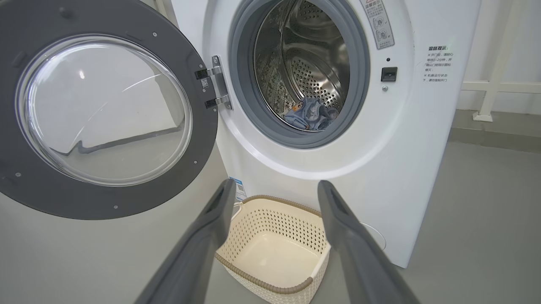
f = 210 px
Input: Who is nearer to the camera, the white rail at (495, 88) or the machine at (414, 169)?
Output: machine
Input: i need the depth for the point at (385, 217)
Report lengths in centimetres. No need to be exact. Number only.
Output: 42
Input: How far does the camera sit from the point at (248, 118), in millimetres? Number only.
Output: 549
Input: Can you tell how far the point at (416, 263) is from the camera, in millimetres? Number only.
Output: 480
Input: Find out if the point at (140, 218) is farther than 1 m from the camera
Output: No.
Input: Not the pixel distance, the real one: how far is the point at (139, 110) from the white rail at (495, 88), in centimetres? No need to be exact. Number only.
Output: 120
